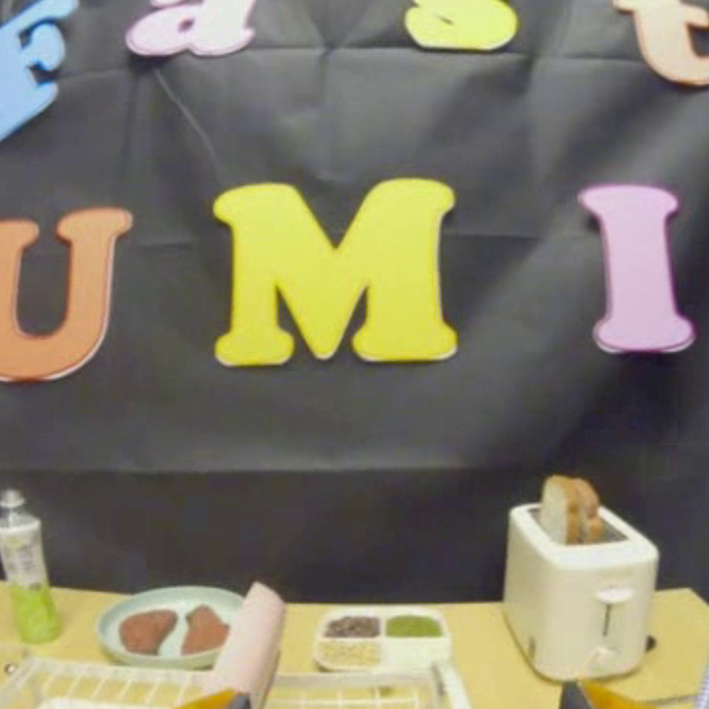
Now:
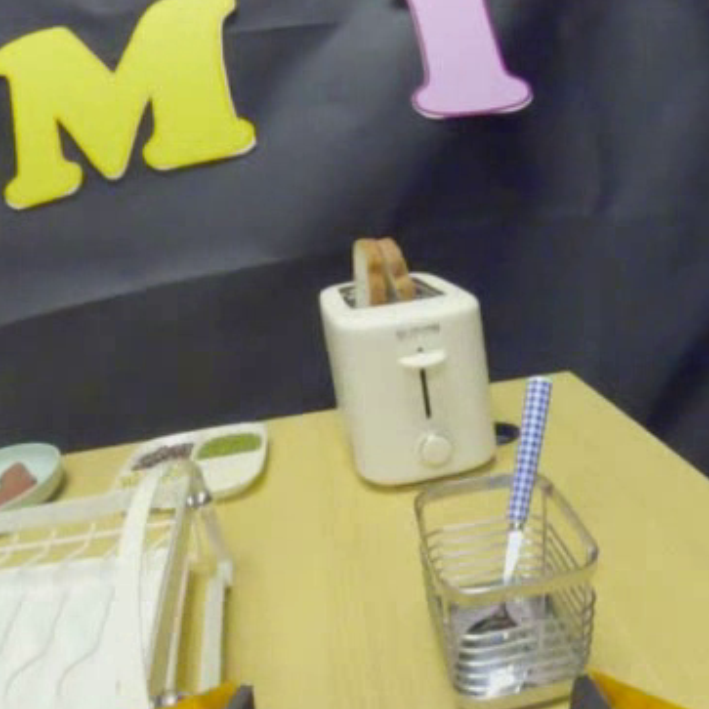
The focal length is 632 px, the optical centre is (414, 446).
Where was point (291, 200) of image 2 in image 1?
[481, 411]
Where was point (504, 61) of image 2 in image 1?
[675, 298]
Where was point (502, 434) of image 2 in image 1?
[650, 647]
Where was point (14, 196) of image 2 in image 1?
[224, 352]
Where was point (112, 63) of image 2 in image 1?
[335, 239]
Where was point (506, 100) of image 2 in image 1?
[672, 340]
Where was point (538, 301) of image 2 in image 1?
[668, 520]
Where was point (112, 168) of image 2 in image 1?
[322, 348]
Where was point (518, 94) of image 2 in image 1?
[682, 335]
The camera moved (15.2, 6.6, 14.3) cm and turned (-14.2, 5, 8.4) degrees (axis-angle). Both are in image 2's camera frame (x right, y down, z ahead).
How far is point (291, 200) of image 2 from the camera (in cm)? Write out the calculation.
Match in image 1: (481, 411)
Lens distortion: too large to triangulate
Depth ≈ 72.5 cm
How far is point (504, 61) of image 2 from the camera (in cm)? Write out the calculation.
Match in image 1: (675, 298)
Lens distortion: too large to triangulate
Depth ≈ 68.9 cm
